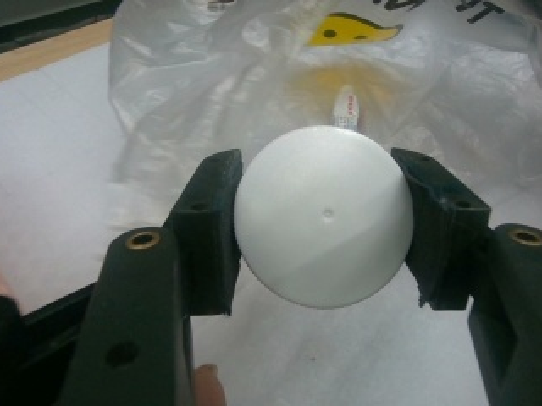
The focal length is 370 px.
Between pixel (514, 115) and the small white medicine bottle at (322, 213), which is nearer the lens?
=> the small white medicine bottle at (322, 213)
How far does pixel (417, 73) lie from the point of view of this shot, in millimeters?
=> 359 mm
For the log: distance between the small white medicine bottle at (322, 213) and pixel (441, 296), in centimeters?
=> 2.8 cm
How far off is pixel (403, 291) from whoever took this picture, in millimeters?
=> 216 mm
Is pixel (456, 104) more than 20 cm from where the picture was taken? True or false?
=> true
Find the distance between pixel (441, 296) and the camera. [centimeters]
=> 6.7 cm
